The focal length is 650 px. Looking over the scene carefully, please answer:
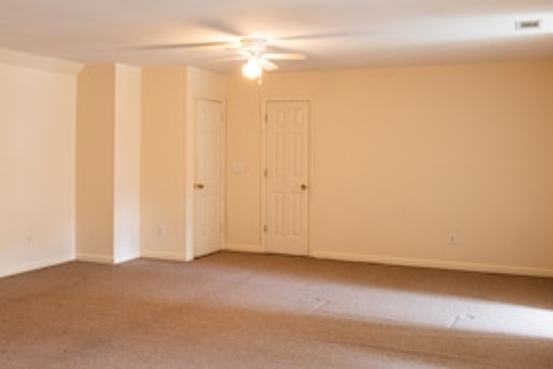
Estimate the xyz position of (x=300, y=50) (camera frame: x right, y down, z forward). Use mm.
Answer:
(216, -1434, 7166)

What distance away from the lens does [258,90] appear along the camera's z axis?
931 cm

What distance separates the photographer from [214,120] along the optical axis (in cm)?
909

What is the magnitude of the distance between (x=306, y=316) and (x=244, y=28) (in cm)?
260

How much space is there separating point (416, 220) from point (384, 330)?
3448 mm

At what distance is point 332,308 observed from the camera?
20.3 feet

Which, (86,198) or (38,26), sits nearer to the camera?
(38,26)

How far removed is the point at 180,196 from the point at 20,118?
2284mm

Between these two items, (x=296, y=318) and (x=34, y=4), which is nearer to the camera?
(x=34, y=4)

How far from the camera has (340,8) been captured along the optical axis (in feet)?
17.0

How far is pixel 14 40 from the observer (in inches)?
237

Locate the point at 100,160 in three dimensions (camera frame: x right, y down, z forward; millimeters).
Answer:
(-2217, -304, 7923)

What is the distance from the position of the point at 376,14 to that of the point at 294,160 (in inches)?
156

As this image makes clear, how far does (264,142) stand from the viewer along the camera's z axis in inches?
367

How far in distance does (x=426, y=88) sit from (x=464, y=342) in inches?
163

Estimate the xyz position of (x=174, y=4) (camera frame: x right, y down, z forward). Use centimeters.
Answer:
(-77, -134, 479)

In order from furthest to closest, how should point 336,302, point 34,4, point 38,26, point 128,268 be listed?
point 128,268 > point 336,302 > point 38,26 > point 34,4

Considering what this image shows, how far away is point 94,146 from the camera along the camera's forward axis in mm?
7939

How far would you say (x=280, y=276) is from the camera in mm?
7629

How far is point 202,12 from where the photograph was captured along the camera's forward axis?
5.13m

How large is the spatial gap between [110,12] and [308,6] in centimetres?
152

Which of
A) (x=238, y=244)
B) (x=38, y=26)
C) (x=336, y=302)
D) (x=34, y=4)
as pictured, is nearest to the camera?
(x=34, y=4)
